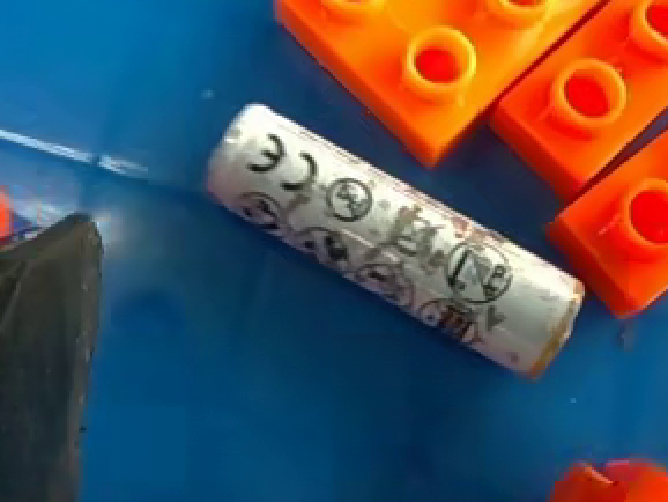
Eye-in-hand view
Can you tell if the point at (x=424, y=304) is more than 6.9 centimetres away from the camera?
yes

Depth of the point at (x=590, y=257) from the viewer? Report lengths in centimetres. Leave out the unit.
12.1

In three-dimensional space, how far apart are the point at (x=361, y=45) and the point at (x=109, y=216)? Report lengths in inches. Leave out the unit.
1.6

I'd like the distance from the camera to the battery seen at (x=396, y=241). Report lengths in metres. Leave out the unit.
0.116

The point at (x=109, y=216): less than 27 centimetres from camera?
yes

